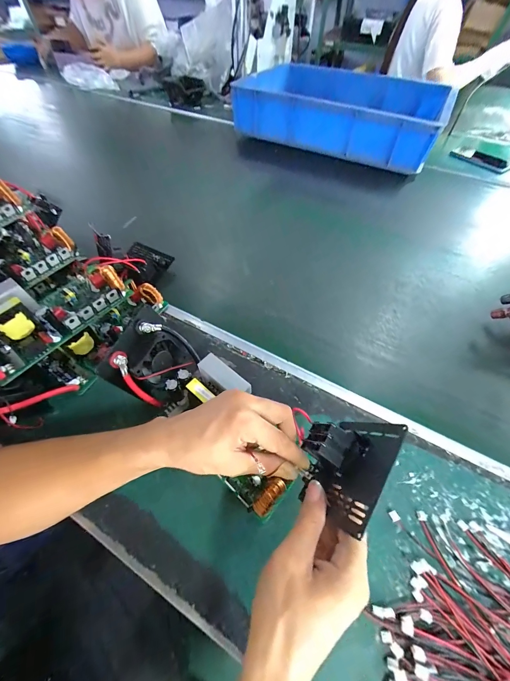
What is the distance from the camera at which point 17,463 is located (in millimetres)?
266

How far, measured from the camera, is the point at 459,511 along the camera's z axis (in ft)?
0.975

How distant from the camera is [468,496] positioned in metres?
0.306

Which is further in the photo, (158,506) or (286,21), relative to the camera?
(286,21)

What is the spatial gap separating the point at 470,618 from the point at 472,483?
0.122 metres

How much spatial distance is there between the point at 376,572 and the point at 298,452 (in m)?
0.147

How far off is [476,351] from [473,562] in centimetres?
28.8

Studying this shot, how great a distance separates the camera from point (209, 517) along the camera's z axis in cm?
29.6

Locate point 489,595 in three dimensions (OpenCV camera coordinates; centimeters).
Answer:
(22.2, 24.2, 26.0)

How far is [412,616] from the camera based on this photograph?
0.805 feet

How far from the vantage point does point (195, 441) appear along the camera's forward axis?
9.37 inches

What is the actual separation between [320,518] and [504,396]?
0.355 m

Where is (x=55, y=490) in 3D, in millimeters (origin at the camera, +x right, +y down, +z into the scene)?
(-183, 138, 251)

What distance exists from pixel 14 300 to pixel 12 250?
0.182 meters

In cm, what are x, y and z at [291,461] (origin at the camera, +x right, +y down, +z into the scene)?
(3.4, 11.1, 25.2)

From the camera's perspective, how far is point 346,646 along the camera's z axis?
0.243m

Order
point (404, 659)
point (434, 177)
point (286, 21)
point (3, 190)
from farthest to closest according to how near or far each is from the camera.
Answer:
point (286, 21)
point (434, 177)
point (3, 190)
point (404, 659)

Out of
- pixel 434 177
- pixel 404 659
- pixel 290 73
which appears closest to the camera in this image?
pixel 404 659

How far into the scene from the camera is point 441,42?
3.304ft

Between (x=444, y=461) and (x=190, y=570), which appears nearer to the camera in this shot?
(x=190, y=570)

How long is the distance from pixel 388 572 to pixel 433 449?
14.4 cm

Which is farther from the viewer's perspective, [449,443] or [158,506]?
[449,443]

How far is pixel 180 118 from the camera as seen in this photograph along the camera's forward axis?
111.1 centimetres
